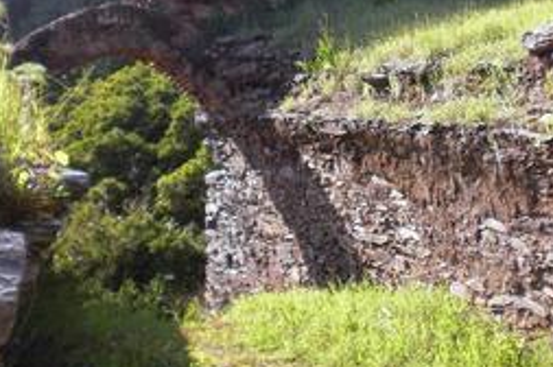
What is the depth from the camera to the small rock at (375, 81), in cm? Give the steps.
Opposite edges: (361, 81), (390, 81)
True size parallel to the image plane ≈ 25.8 cm
Size in pixels = 390 - 361 = 29 px
Focal length ≈ 870 px
Depth = focal length * true size / size in pixels = 870 * 25.8 / 29 = 774.0 cm
